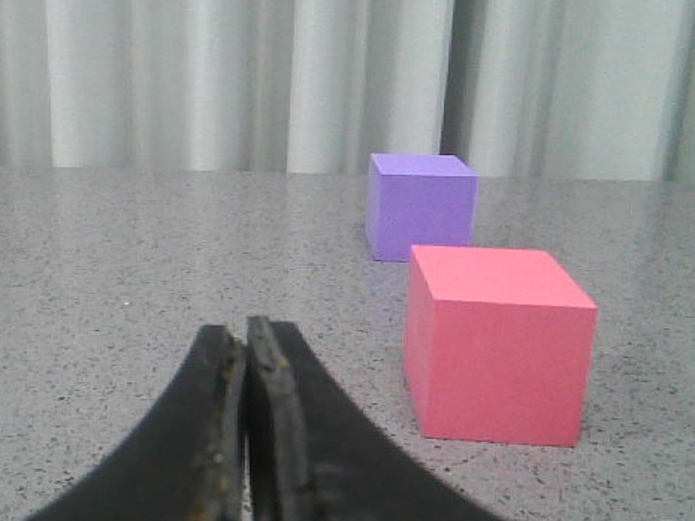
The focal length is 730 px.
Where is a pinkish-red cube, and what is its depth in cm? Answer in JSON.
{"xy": [499, 324], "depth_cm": 27.8}
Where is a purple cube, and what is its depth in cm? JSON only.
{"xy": [423, 194], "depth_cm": 47.0}
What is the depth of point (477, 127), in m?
0.708
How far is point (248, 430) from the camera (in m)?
0.114
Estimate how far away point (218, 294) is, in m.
0.427
